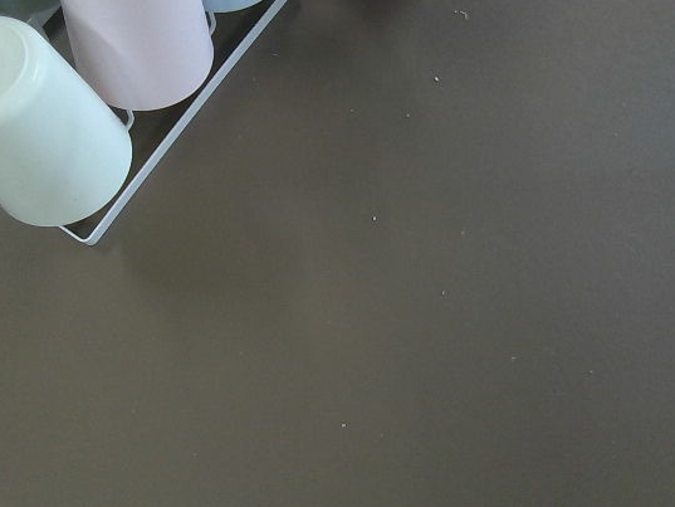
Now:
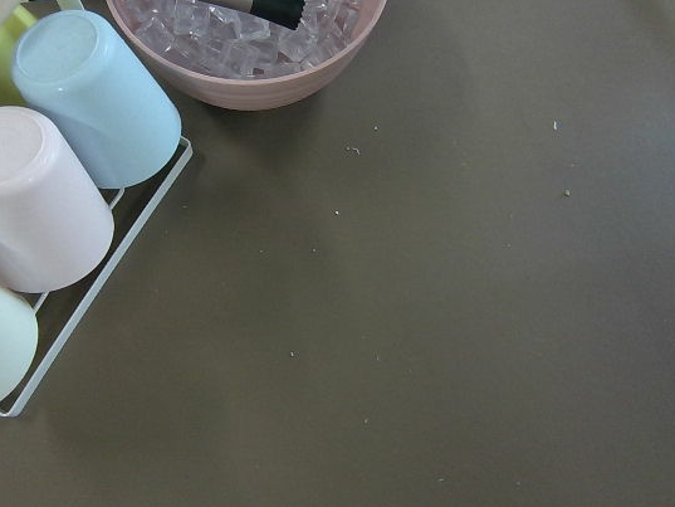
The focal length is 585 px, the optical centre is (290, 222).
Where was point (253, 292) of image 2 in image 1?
[339, 151]
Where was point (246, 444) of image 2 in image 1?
[320, 299]
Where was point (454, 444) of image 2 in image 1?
[530, 325]
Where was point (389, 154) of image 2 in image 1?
[499, 21]
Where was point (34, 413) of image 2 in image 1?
[111, 244]
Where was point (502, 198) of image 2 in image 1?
[615, 83]
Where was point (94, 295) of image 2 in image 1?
[179, 132]
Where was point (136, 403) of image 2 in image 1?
[212, 246]
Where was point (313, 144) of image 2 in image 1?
[418, 2]
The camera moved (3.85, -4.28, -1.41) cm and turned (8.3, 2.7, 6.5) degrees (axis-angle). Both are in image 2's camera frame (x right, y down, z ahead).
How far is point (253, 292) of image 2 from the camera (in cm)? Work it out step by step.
Match in image 1: (339, 151)
Lens distortion: small
Without the rotation = (339, 151) rotated by (-8.3, -2.7, -6.5) degrees = (308, 233)
Shift in y = 233 - 292 = -59 px
Pixels from centre = 233 - 222 = 11 px
Depth = (focal length * move down - pixels from centre * move ahead) / shift = (585 * (-4.28) - 11 * (-1.41)) / (-59) = (-2503.8 - (-15.51)) / (-59) = -2488.29 / (-59) = 42.2 cm
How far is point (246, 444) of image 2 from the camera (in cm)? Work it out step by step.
Match in image 1: (320, 299)
Lens distortion: small
Without the rotation = (320, 299) rotated by (-8.3, -2.7, -6.5) degrees = (307, 385)
Shift in x = 307 - 246 = 61 px
Pixels from centre = 307 - 290 = 17 px
Depth = (focal length * move right - pixels from centre * move ahead) / shift = (585 * 3.85 - 17 * (-1.41)) / 61 = (2252.25 - (-23.97)) / 61 = 2276.22 / 61 = 37.3 cm
